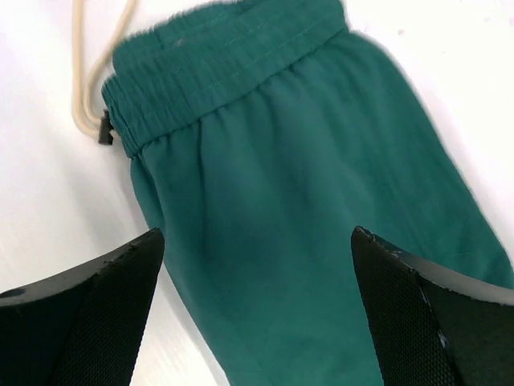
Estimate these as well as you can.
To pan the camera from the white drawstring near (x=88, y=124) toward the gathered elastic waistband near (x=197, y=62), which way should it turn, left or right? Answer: right
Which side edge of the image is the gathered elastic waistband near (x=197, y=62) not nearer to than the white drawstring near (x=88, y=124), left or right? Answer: left
